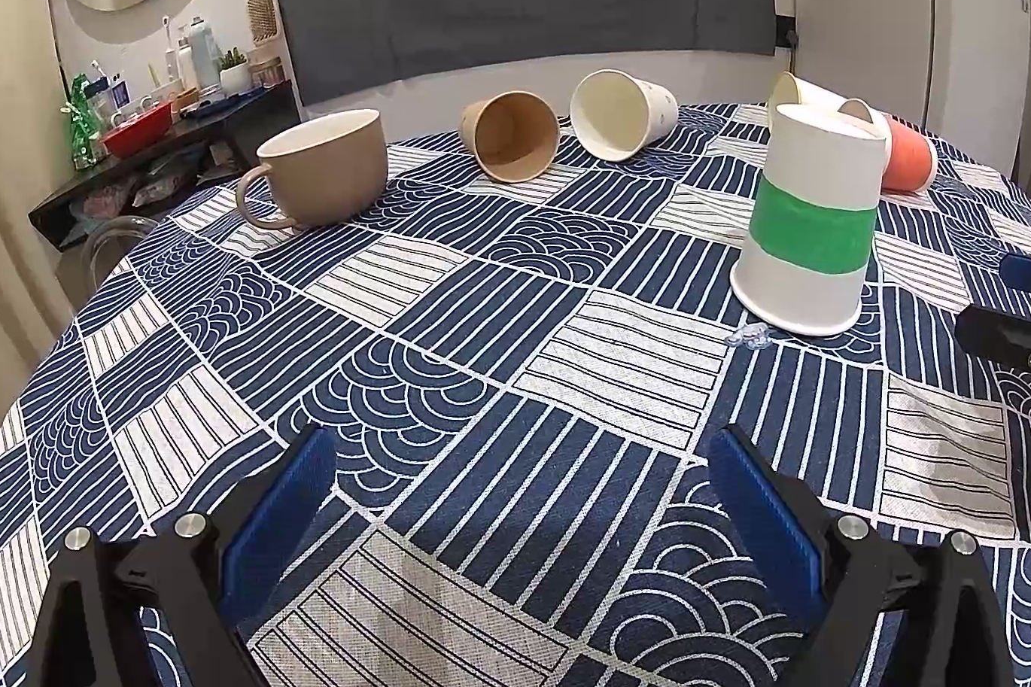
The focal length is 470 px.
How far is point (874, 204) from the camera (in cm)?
15.2
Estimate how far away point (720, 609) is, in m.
0.101
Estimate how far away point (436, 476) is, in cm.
15.0
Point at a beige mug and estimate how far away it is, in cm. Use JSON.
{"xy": [322, 177], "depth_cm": 29.0}
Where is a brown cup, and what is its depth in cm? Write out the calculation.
Pixel: (510, 147)
Opposite edges: (470, 152), (557, 122)
Size in pixels = sqrt((557 - 470)^2 + (152 - 122)^2) = 92 px
Physical size ≈ 7.2 cm
Depth = focal length * physical size / size in pixels = 470 * 7.2 / 92 = 36.8 cm
